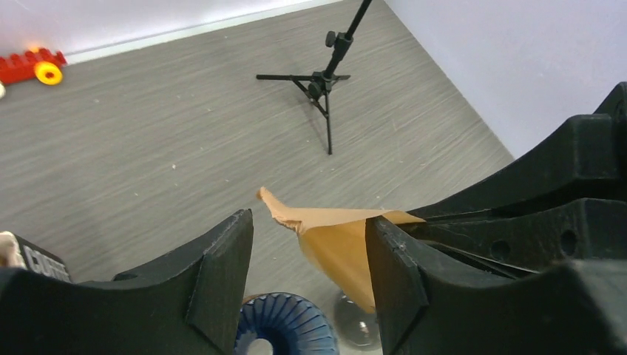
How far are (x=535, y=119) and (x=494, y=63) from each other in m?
0.148

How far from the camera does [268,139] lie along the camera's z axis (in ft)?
1.716

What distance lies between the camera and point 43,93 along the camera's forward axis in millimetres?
431

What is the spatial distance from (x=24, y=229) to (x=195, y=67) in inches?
12.82

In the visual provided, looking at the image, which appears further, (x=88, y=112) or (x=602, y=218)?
(x=88, y=112)

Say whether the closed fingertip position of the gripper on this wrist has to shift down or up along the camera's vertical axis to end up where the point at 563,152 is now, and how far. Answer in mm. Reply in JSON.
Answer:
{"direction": "up", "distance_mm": 26}

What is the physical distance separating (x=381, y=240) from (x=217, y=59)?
0.530 m

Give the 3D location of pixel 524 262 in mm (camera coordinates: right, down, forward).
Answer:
(75, 29, 112)

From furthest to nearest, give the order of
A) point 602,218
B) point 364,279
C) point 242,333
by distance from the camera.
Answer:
1. point 242,333
2. point 364,279
3. point 602,218

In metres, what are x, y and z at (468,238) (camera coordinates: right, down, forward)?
(0.068, 0.026, 0.140)

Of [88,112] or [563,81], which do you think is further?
[563,81]

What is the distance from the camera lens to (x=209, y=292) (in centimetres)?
8.8

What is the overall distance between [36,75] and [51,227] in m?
0.211

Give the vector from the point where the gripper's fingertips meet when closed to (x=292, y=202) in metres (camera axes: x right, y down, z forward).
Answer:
(-0.030, 0.017, 0.343)

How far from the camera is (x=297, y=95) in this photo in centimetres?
57.9

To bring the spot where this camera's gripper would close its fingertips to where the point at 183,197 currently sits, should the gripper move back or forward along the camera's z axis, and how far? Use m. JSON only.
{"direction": "forward", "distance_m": 0.292}

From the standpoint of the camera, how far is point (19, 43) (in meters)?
0.424

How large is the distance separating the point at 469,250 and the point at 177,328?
120mm

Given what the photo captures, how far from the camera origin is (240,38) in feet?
1.924

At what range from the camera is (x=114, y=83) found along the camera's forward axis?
0.471 m

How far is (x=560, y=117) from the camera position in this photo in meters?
0.633

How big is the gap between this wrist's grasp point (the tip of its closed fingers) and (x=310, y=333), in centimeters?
15.0

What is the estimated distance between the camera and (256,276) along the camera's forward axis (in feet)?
1.414

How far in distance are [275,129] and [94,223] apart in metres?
0.288

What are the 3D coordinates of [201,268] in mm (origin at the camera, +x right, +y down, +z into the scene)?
(-29, 23, 82)

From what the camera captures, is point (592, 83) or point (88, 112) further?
point (592, 83)

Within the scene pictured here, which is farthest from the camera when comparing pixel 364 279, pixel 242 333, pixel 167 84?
pixel 167 84
